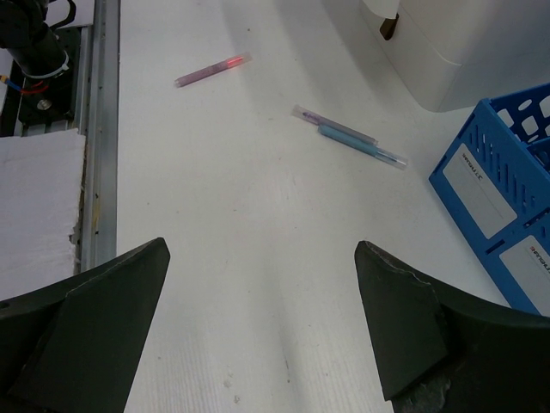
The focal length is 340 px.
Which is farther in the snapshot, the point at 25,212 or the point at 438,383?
the point at 25,212

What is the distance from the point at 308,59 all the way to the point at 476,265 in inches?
14.40

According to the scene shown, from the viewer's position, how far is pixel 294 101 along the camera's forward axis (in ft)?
1.53

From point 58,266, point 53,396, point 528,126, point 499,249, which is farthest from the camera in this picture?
point 528,126

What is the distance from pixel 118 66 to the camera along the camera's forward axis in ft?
1.70

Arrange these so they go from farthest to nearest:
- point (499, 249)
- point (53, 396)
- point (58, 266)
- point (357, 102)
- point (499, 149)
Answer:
point (357, 102)
point (58, 266)
point (499, 249)
point (499, 149)
point (53, 396)

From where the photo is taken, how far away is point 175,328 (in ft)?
1.06

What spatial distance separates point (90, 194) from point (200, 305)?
0.667 ft

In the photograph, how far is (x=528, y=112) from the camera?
13.16 inches

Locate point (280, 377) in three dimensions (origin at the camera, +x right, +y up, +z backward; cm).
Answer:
(0.5, -15.0, -30.2)

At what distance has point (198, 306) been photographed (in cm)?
33.4

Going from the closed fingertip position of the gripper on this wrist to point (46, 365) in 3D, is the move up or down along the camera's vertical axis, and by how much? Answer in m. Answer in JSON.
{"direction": "down", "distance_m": 0.017}

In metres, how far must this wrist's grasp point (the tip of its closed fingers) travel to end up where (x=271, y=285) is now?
0.20

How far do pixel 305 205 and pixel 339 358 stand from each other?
16.5 cm

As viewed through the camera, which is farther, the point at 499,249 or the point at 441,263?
the point at 441,263

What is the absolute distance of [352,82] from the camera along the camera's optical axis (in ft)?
1.59

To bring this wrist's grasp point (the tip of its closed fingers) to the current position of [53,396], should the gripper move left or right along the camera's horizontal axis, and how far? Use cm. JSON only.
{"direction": "left", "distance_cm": 4.4}

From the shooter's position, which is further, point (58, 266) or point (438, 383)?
point (58, 266)

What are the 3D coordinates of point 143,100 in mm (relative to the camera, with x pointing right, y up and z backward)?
(-187, 157, -472)

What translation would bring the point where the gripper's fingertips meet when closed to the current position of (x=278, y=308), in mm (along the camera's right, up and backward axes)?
(9, -79, -183)

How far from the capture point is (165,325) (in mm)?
325

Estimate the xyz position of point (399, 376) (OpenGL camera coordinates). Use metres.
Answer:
(0.038, -0.050, -0.101)

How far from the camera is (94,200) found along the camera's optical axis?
1.329ft

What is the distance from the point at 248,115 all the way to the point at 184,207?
0.519 feet

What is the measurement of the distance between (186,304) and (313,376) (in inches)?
5.49

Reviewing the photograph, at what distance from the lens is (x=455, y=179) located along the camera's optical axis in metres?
0.35

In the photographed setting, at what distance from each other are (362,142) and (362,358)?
0.819ft
